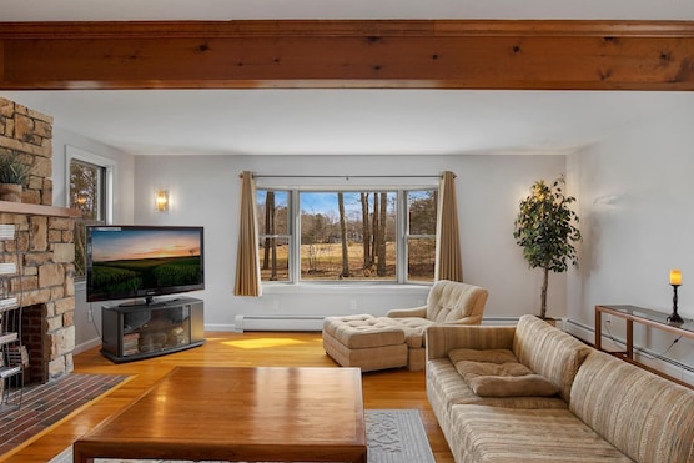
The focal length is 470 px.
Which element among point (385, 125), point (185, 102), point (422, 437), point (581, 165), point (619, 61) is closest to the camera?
point (619, 61)

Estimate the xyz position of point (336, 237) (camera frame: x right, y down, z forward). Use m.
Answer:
(-0.15, 0.09, 6.48)

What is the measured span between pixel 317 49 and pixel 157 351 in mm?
3888

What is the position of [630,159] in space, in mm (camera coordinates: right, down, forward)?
(2811, -717, 4656)

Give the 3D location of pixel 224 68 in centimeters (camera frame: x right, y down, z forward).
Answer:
(-63, -84, 239)

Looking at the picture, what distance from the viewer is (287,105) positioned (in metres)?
3.86

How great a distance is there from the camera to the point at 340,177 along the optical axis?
20.3 feet

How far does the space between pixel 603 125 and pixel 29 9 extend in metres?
4.61

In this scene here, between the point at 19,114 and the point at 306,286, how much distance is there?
366 centimetres

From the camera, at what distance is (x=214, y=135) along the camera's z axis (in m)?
4.98

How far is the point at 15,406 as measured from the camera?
11.4 feet

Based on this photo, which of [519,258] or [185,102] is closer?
[185,102]

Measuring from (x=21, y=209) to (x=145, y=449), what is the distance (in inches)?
96.9

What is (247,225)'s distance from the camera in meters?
6.00

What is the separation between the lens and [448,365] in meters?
3.29

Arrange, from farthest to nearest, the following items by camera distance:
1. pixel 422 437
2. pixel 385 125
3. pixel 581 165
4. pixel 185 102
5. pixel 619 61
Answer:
pixel 581 165 → pixel 385 125 → pixel 185 102 → pixel 422 437 → pixel 619 61

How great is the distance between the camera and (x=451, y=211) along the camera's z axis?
6.02 m

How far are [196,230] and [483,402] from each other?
161 inches

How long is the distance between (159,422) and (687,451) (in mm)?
2212

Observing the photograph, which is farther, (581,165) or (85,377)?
(581,165)

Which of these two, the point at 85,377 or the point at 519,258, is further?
the point at 519,258

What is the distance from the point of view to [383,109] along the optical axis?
3962 millimetres

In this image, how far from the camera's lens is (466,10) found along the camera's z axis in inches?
89.1
